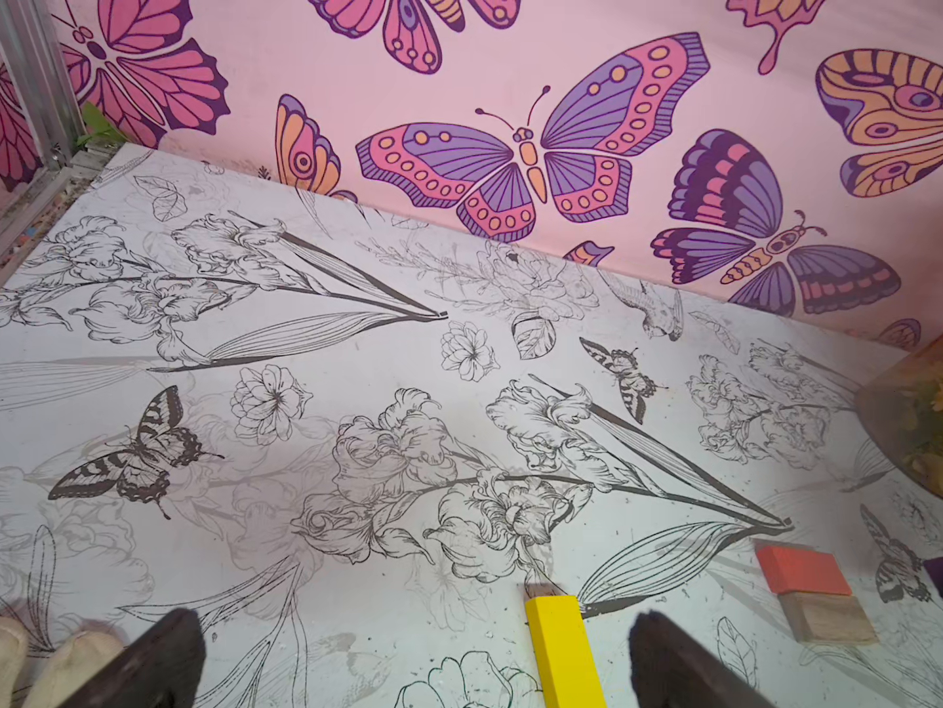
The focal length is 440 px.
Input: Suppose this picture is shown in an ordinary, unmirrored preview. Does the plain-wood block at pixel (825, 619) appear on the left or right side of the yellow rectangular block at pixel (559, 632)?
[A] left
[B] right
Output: B
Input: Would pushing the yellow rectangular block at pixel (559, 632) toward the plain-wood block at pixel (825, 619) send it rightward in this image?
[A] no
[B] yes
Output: B
